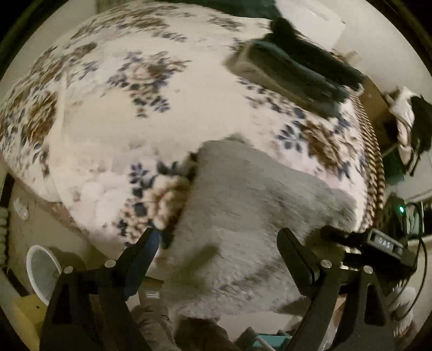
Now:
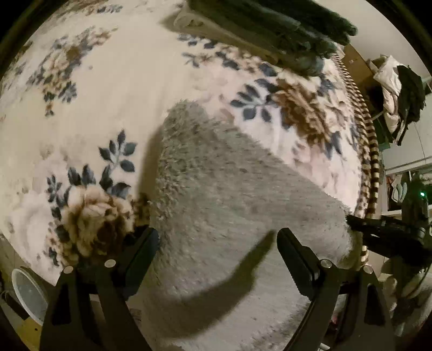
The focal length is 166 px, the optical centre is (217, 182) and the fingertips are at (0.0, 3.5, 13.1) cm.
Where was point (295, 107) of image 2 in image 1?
[317, 142]
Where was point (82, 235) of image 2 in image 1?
[161, 212]
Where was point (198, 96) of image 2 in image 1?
[257, 130]
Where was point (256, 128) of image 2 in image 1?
[292, 155]
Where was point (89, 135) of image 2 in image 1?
[183, 140]
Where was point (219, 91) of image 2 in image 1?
[269, 128]
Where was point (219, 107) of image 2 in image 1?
[270, 139]
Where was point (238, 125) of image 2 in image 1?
[281, 152]
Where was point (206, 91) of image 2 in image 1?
[261, 127]
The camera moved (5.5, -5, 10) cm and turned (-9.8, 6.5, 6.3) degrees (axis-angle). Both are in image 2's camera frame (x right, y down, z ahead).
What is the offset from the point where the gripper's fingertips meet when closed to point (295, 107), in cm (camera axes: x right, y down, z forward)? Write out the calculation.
Same point in image 1: (317, 142)
Lens distortion: too large to triangulate
Depth by eye ~ 25.1 cm
Right of the camera ~ 14.0 cm
Down from the camera ~ -13.6 cm
From the fingertips = (right, down, depth) - fingertips = (14.0, -13.6, 25.1) - (0.0, 3.5, 13.1) = (14.0, -17.1, 12.0) cm
If I closed now, would that point be between the fingertips? no
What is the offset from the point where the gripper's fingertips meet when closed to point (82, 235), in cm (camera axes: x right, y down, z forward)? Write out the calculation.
Same point in image 1: (161, 212)
Lens distortion: too large to triangulate
Depth by eye ~ 15.0 cm
Right of the camera ~ -17.2 cm
Down from the camera ~ 6.7 cm
From the fingertips = (right, down, depth) - fingertips = (-17.2, 6.7, 15.0) - (0.0, 3.5, 13.1) = (-17.2, 3.2, 1.9) cm
If I closed now, would that point be between the fingertips? no
